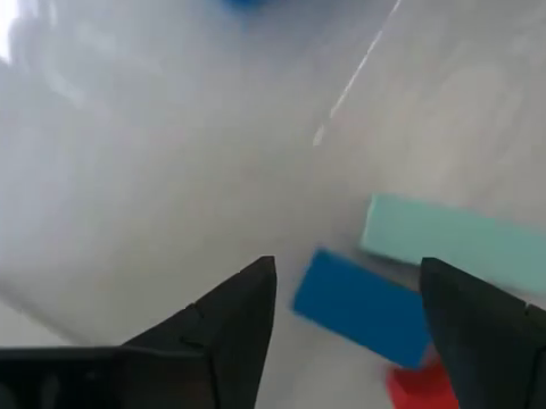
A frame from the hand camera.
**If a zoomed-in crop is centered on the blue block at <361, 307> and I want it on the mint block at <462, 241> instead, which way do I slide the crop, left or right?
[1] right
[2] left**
[1] right

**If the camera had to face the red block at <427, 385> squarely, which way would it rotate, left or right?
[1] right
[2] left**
[1] right

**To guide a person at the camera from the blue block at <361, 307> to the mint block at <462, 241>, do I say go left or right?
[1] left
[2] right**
[2] right

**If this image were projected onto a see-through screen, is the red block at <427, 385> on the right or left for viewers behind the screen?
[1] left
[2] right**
[1] left

